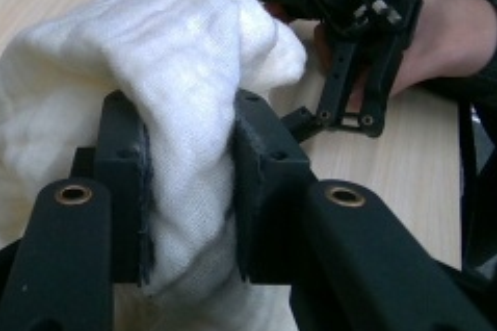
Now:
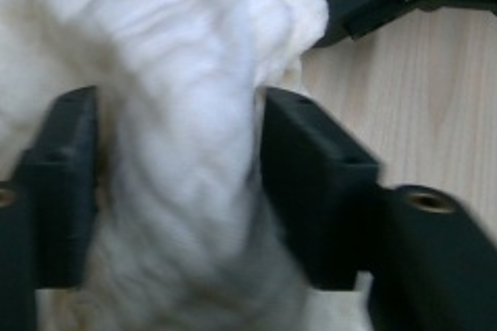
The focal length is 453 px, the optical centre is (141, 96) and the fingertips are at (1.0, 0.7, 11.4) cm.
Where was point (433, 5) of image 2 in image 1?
[332, 129]
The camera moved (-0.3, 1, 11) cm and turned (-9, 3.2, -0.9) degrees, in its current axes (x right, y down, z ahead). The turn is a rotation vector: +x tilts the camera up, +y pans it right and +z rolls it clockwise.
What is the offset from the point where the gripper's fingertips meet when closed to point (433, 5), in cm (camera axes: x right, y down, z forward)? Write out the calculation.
Match in image 1: (332, 129)
Lens distortion: small
Corrected for the turn = (332, 129) rotated by (9, -3.2, 0.9) degrees = (303, 60)
Parallax in x = 303 - 433 = -130 px
Pixels from centre = 303 - 141 = 162 px
Depth = (focal length * move right - pixels from centre * move ahead) / parallax = (453 * (-0.3) - 162 * 11) / (-130) = (-135.9 - 1782) / (-130) = -1917.9 / (-130) = 14.8 cm
Right of the camera = (x - centre x) * depth / focal length = (433 - 141) * 14.8 / 453 = 9.5 cm
Down from the camera = (y - centre y) * depth / focal length = (5 - 96) * 14.8 / 453 = -3.0 cm
From the fingertips = (right, down, depth) - fingertips = (9.5, -3.0, 14.8) - (1.0, 0.7, 11.4) = (8.5, -3.7, 3.4) cm
Would closing now pinch that exact spot? no
